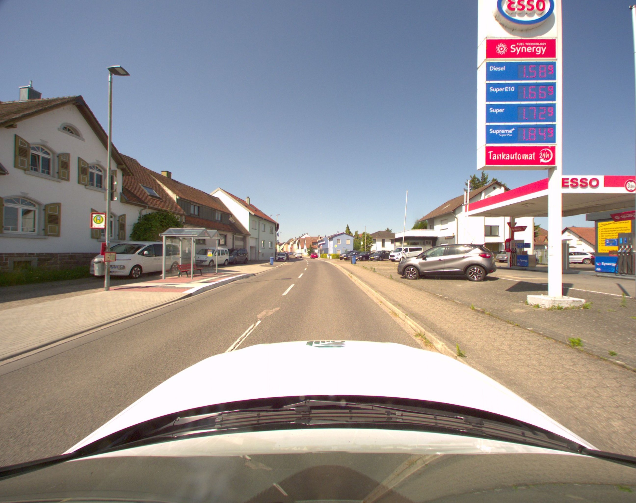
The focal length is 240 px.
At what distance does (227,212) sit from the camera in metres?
29.9

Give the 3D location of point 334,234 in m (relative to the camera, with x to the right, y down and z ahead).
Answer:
(3.53, -4.68, 72.87)

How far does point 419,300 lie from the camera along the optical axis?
264 inches

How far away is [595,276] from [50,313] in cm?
2097

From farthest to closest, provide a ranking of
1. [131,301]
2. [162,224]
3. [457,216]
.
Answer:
1. [457,216]
2. [162,224]
3. [131,301]

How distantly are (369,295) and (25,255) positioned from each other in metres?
15.5

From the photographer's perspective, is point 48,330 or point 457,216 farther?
point 457,216

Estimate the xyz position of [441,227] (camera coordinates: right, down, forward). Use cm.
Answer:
(1727, -322, 3451)

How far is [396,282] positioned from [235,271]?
500 inches

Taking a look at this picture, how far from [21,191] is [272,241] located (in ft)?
117

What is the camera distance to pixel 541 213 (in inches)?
720

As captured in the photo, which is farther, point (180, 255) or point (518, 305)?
point (180, 255)

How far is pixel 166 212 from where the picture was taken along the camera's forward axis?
741 inches

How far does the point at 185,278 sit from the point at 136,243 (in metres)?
3.79

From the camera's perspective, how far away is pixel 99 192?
1416 centimetres

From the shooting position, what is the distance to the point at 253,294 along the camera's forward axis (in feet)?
29.0

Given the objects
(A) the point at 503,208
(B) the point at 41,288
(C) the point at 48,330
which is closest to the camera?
(C) the point at 48,330

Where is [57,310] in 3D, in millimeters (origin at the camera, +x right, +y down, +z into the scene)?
(-6980, 1561, 6266)

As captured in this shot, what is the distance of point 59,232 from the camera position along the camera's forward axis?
40.0ft

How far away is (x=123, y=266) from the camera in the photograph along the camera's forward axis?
11769 millimetres

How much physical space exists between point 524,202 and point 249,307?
17276 millimetres

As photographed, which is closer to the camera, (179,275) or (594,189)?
(594,189)

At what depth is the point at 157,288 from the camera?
31.5 feet
